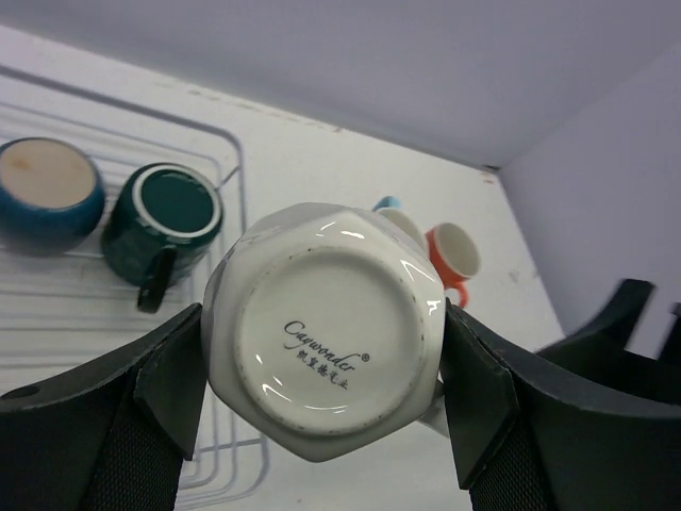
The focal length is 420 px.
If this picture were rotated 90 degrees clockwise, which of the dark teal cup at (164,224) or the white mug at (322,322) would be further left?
the white mug
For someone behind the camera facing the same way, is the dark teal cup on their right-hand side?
no
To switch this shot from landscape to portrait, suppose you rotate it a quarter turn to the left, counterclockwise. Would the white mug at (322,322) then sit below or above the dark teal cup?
above
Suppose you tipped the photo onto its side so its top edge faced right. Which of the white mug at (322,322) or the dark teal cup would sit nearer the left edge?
the white mug
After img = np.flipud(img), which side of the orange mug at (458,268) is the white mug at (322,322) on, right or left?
left
